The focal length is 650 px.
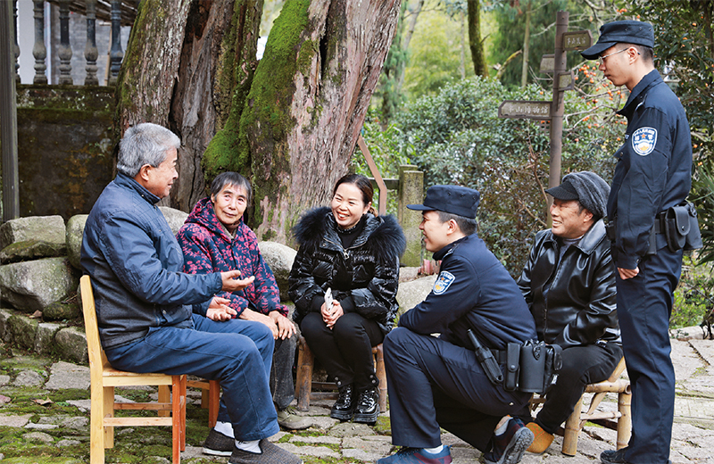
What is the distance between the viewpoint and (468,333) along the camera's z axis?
10.8 feet

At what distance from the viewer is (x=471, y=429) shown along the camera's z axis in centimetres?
345

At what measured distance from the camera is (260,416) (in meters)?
3.24

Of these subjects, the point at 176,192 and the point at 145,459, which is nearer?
the point at 145,459

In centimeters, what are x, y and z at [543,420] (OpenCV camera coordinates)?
(103, 104, 356)

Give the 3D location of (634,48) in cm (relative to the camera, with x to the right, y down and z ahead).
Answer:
(143, -94, 333)

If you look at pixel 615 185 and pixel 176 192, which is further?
pixel 176 192

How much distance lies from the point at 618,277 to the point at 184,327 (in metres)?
2.25

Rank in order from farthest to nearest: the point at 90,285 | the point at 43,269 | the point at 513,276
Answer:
1. the point at 513,276
2. the point at 43,269
3. the point at 90,285

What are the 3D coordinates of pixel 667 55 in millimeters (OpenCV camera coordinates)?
(3289, -1869, 6855)

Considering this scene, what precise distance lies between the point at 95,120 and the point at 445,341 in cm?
504

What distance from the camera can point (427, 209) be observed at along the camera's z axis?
3.40 metres

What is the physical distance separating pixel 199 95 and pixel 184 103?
0.16 meters

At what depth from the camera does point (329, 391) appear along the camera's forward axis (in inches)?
183

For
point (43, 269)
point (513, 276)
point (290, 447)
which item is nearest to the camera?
point (290, 447)

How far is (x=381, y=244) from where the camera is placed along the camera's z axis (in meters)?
4.23

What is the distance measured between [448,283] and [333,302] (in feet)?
3.68

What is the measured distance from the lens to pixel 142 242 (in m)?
3.04

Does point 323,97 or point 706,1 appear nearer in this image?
point 323,97

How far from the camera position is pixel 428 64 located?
27.9m

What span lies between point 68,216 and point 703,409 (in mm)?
6215

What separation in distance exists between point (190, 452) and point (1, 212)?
373 centimetres

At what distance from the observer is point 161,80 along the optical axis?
19.9 ft
